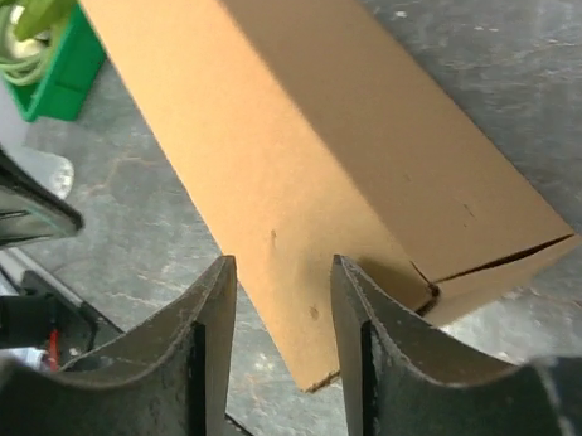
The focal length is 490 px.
the point at (456, 3) z distance from camera: 34 centimetres
the point at (286, 199) z distance from camera: 18 centimetres
the point at (391, 262) z distance from camera: 15 centimetres
the point at (279, 149) z distance from camera: 18 centimetres
the point at (524, 106) z distance from camera: 30 centimetres
